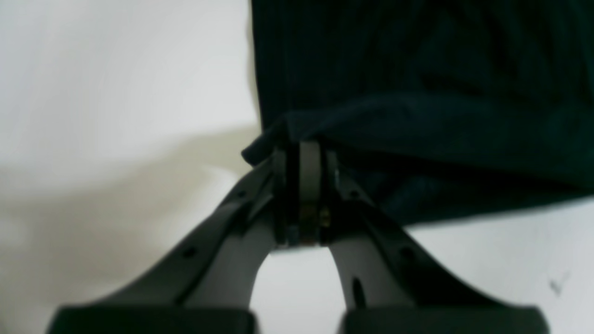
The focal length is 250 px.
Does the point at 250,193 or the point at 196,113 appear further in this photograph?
the point at 196,113

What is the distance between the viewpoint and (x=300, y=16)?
0.167 meters

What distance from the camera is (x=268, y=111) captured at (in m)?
0.171

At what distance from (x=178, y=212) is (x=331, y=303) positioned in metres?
0.130

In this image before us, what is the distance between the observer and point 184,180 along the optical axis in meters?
0.186

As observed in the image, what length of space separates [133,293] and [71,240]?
0.730ft

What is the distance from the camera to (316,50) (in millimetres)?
165

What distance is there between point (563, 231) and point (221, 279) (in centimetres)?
22.2

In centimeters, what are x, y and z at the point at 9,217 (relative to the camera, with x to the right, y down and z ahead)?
(-25.4, 4.2, 21.3)

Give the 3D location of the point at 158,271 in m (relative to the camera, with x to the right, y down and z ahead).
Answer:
(-0.033, 0.023, 0.057)

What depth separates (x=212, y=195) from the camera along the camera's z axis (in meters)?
0.184

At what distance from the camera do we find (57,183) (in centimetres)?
20.2

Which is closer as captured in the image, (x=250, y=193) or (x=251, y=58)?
(x=250, y=193)

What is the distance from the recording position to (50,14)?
0.624ft

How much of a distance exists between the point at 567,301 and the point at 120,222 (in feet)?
1.086

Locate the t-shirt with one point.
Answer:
(417, 93)

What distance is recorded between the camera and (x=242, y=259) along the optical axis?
7.7cm
